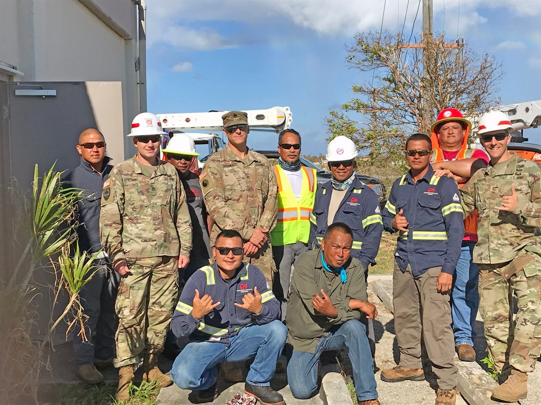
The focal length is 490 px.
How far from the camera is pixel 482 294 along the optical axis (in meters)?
4.18

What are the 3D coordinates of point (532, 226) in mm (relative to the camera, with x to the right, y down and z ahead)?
(2084, 191, 3932)

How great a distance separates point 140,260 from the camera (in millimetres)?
4016

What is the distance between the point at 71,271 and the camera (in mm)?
3508

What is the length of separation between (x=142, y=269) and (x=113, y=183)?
2.44 feet

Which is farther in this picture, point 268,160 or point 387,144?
point 387,144

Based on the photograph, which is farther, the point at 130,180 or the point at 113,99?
the point at 113,99

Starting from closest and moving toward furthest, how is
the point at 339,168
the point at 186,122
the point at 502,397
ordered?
the point at 502,397, the point at 339,168, the point at 186,122

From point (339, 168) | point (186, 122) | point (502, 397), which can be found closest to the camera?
point (502, 397)

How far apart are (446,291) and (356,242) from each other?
85cm

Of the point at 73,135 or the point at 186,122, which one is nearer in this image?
the point at 73,135

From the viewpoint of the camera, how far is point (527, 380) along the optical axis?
4016mm

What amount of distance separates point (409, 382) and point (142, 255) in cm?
256

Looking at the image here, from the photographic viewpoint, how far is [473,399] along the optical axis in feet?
13.0

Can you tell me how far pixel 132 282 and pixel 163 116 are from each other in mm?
9366

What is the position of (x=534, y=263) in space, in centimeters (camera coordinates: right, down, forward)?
(208, 48, 391)

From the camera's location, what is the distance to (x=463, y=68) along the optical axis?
1234 cm

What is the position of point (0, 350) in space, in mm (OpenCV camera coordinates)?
(-1797, 986, 3295)

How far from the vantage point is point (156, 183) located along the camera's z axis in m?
4.14

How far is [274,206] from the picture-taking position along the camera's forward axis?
4523 mm

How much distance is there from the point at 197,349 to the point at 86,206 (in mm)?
1570

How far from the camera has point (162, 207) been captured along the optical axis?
13.6 feet

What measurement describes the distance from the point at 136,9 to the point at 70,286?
6.79m
